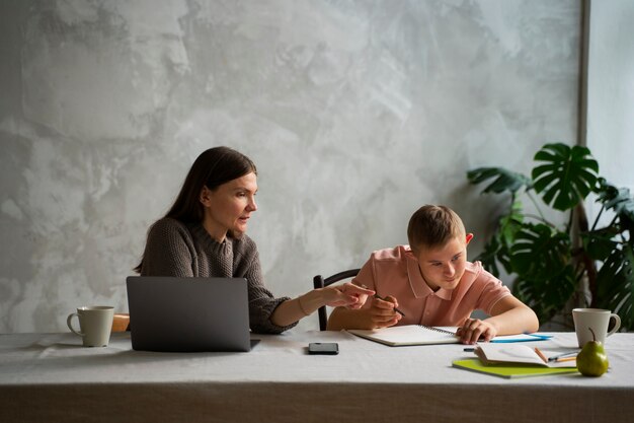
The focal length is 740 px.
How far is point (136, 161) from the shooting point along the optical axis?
3.57 meters

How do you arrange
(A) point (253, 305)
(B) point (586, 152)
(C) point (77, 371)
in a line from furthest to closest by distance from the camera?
(B) point (586, 152)
(A) point (253, 305)
(C) point (77, 371)

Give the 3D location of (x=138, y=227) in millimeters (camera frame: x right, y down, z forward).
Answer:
(-870, 79, 3580)

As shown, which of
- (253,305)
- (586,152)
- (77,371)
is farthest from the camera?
(586,152)

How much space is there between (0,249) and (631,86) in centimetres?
326

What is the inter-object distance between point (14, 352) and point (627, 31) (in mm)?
3402

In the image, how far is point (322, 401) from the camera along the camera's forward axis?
135 centimetres

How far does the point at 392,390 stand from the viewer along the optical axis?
4.42 feet

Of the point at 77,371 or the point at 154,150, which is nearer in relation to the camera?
the point at 77,371

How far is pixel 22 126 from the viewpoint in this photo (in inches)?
137

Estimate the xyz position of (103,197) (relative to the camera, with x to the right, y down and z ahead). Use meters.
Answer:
(-1.03, -0.07, 3.55)

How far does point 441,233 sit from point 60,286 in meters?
2.24

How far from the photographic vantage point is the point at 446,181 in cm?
386

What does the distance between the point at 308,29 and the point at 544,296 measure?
69.2 inches

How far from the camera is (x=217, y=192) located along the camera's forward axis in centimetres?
217

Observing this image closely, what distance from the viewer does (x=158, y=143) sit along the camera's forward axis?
3.58 meters

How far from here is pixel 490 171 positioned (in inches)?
147

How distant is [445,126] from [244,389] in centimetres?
274

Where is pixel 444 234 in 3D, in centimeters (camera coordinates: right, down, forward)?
(34, 6, 195)

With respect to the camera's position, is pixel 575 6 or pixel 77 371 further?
pixel 575 6

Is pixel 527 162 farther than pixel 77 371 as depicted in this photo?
Yes

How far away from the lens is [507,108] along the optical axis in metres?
3.90

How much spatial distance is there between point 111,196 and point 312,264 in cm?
104
